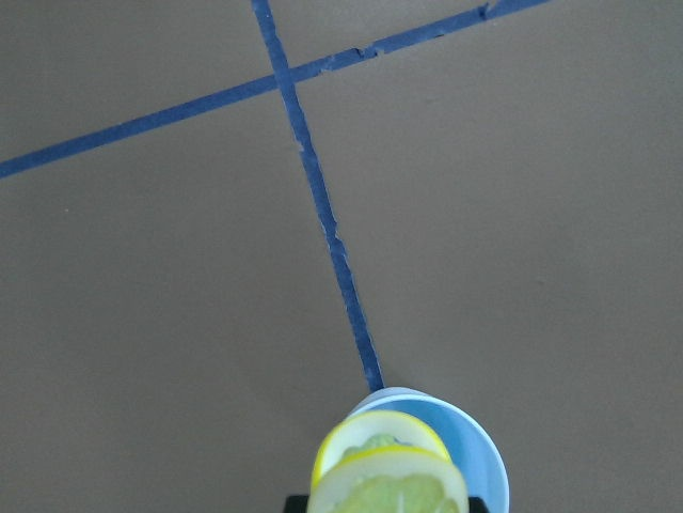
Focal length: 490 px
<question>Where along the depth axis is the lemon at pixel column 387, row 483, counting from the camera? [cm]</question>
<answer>About 12.7 cm.</answer>
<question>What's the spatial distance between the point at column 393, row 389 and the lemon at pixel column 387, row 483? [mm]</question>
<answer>About 148 mm.</answer>
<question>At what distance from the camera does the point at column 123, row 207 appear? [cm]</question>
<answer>About 29.9 cm.</answer>
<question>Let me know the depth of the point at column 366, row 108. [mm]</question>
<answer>About 298 mm.</answer>
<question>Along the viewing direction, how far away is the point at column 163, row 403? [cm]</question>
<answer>About 28.7 cm.</answer>
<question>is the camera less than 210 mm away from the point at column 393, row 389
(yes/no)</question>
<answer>No.</answer>
